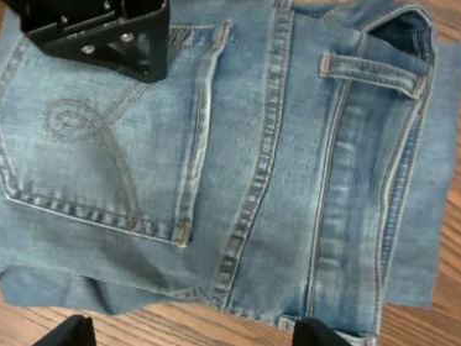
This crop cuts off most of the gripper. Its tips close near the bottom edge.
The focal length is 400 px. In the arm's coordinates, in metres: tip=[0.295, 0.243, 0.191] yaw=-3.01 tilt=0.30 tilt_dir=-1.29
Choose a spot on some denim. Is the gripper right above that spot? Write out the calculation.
Denim: at (229, 187)
Spot straight below the gripper: (204, 215)
Error right in the picture ≈ 0.014 m
Error up in the picture ≈ 0.017 m
Picture right, in the arm's axes = (cos(yaw), sin(yaw)) = (cos(-3.01), sin(-3.01)) = (-0.991, -0.131)
Picture up, in the arm's axes = (-sin(yaw), cos(yaw)) = (0.131, -0.991)
Move = error right · picture right + error up · picture up = 0.014 · (-0.991, -0.131) + 0.017 · (0.131, -0.991) = (-0.012, -0.019) m
Goal = tip + move = (0.295, 0.243) + (-0.012, -0.019) = (0.283, 0.224) m
Distance to move = √((-0.012)² + (-0.019)²) = 0.022 m
Lined up (within 0.02 m)? 0.022 ≥ 0.02, so no
